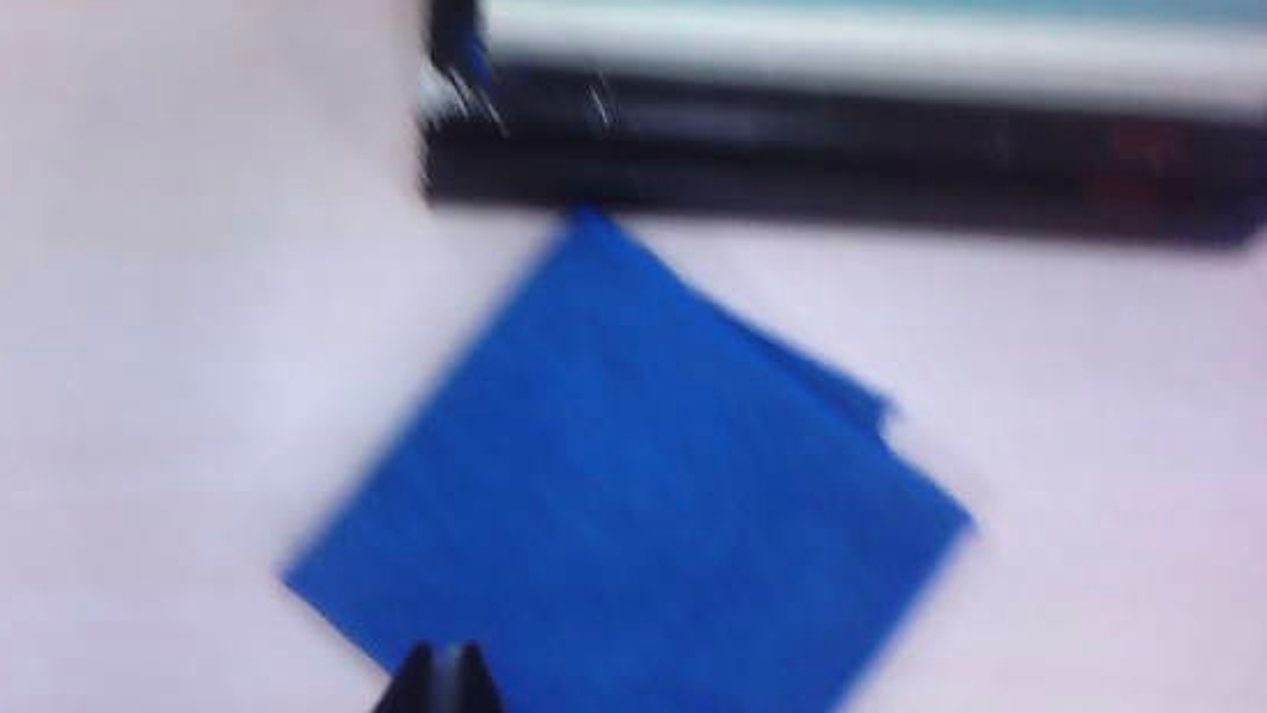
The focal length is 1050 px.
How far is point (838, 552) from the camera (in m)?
0.332
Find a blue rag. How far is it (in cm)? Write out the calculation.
Pixel: (675, 529)
Endpoints: (443, 383), (836, 701)
Span in the image = sqrt((836 - 443)^2 + (701 - 383)^2) = 506 px
Real span: about 15.4 cm
Depth = focal length * real span / span in the image = 1050 * 15.4 / 506 = 32.0 cm
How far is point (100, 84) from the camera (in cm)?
37.9
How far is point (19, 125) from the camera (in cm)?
37.2
